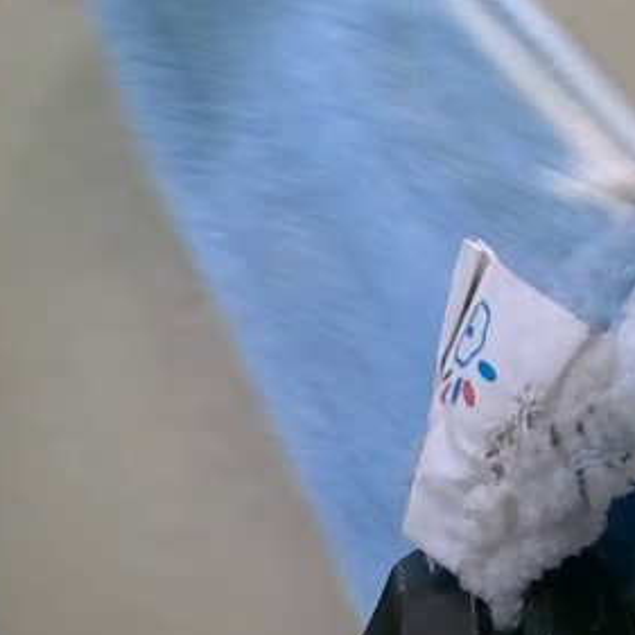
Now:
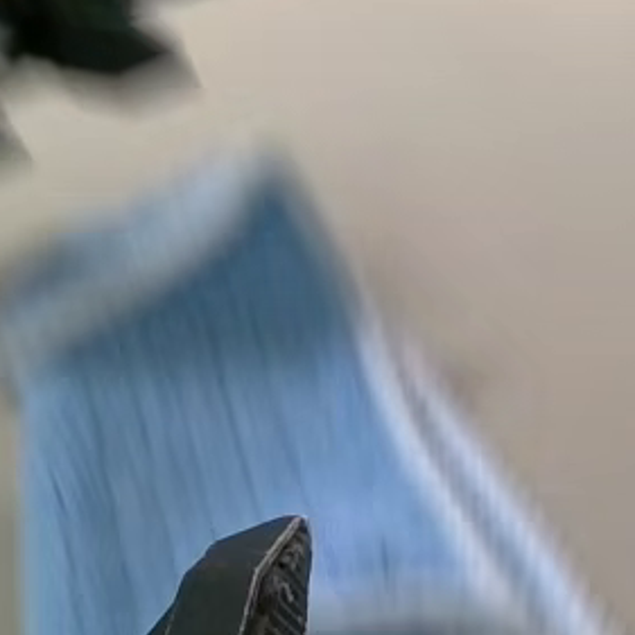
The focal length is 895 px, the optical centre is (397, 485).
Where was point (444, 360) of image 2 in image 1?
out of view
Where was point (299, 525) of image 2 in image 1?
on the gripper
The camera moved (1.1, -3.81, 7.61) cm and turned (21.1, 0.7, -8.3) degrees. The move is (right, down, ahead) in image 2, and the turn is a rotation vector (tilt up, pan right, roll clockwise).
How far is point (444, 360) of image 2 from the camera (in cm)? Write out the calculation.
Same point in image 1: out of view, so can't triangulate
Depth by eye ≈ 26.5 cm
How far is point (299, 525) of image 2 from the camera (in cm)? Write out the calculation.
Same point in image 1: it moves with the camera, so can't triangulate
Depth by eye ≈ 9.8 cm
